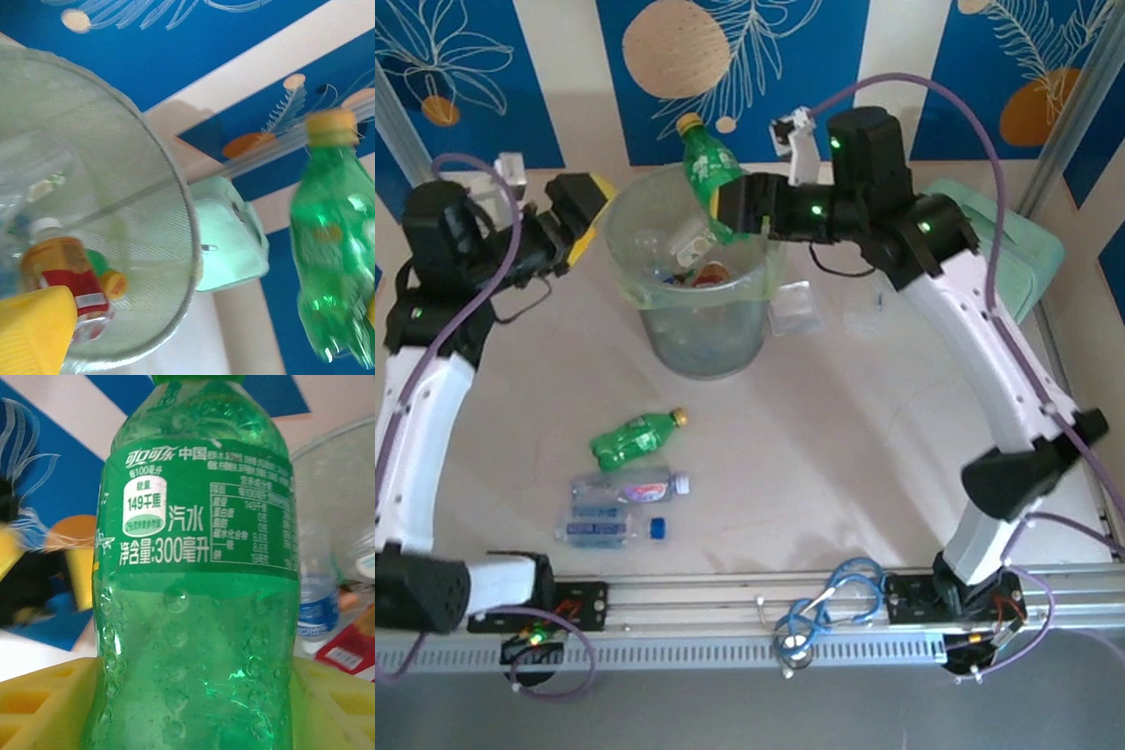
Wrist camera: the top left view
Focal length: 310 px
How far do I need to slide sideways to line up with the red-labelled bottle located at (69, 277)? Report lengths in inches. Leave out the unit. Count right as positive. Answer: -5.5
Robot self-check: advance 3.8 inches in gripper direction; still short of the red-labelled bottle located at (69, 277)? Answer: Yes.
